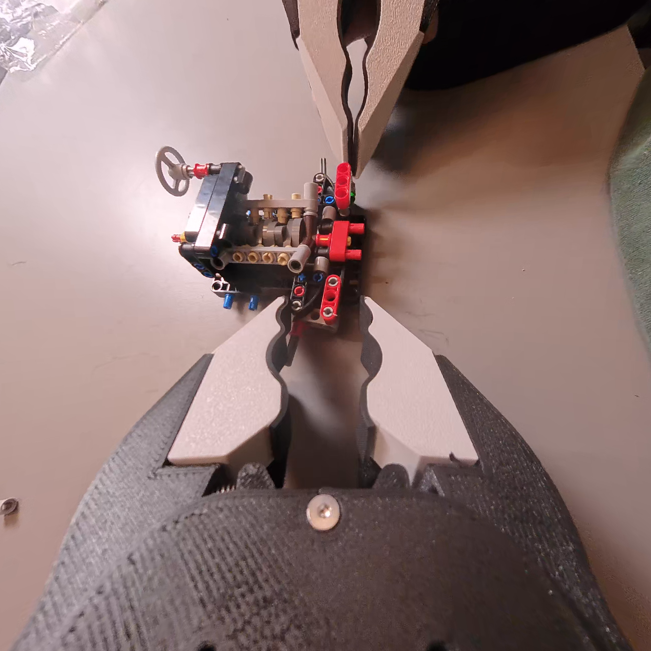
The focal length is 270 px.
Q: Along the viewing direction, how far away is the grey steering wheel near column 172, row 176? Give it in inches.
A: Roughly 5.7 inches from the viewpoint.
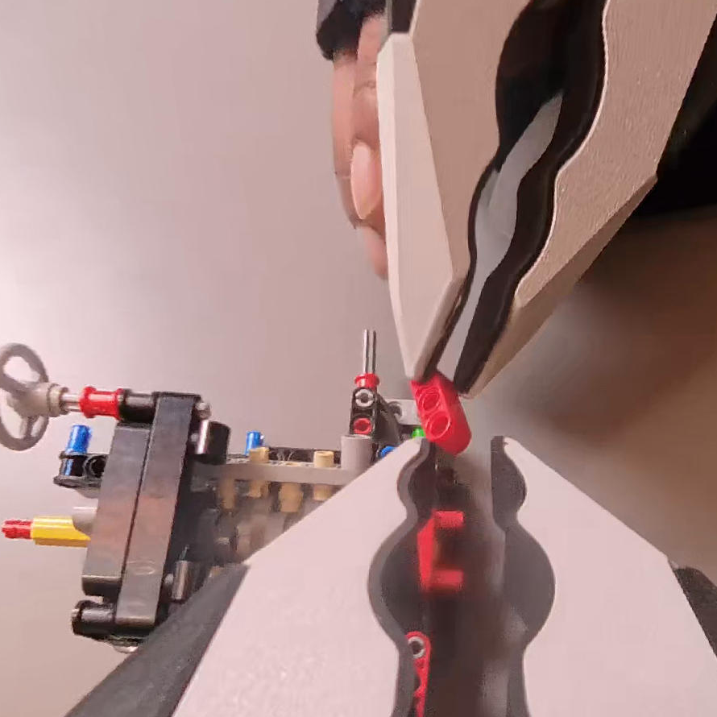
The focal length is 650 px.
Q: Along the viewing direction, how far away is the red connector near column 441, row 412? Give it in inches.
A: Roughly 5.7 inches from the viewpoint.
